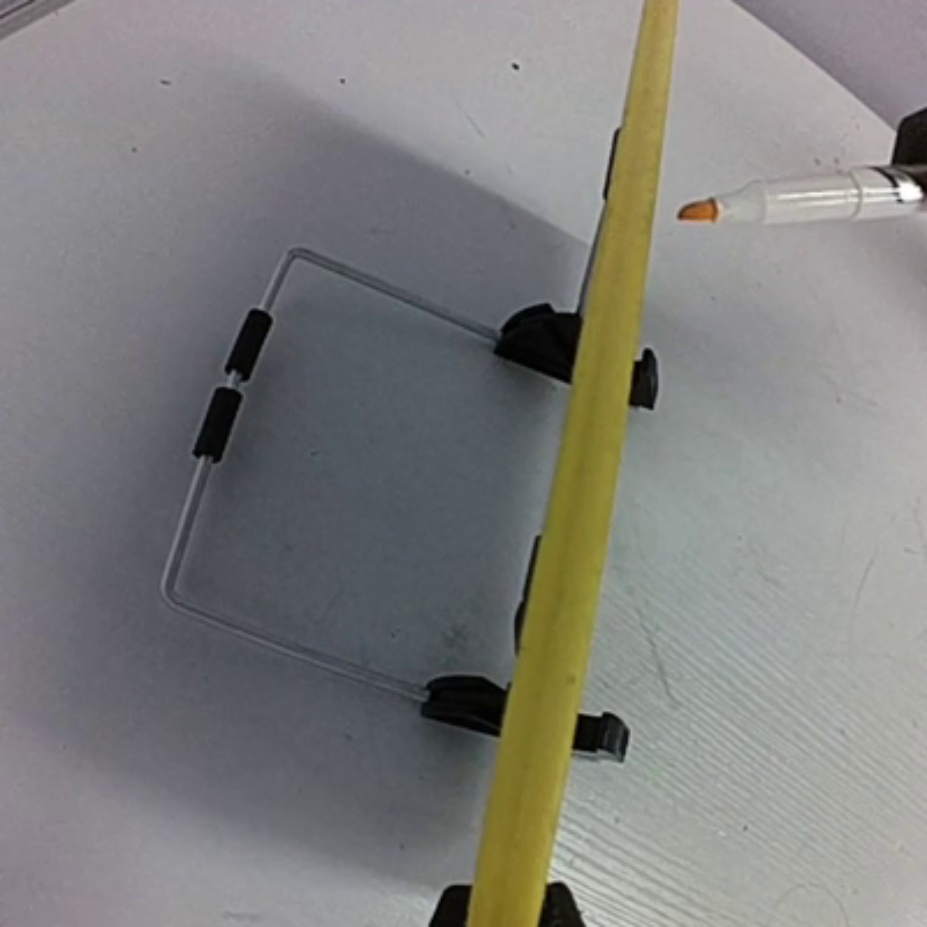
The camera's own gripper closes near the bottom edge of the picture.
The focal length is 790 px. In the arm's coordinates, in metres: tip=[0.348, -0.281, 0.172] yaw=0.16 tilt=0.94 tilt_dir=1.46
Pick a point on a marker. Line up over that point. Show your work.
Marker: at (853, 193)
Going straight down, the gripper lands at: (338, 873)
Gap right in the image ≈ 0.054 m
Gap up in the image ≈ 0.117 m
Image right, in the arm's axes = (cos(yaw), sin(yaw)) = (cos(0.16), sin(0.16)) = (0.987, 0.159)
Image up, in the arm's axes = (-sin(yaw), cos(yaw)) = (-0.159, 0.987)
Move = gap right × image right + gap up × image up = 0.054 × (0.987, 0.159) + 0.117 × (-0.159, 0.987) = (0.035, 0.124) m
Goal = tip + move = (0.348, -0.281) + (0.035, 0.124) = (0.383, -0.157) m
Distance to move = √(0.035² + 0.124²) = 0.129 m
Already lined up (within 0.02 m)? 0.129 ≥ 0.02, so no
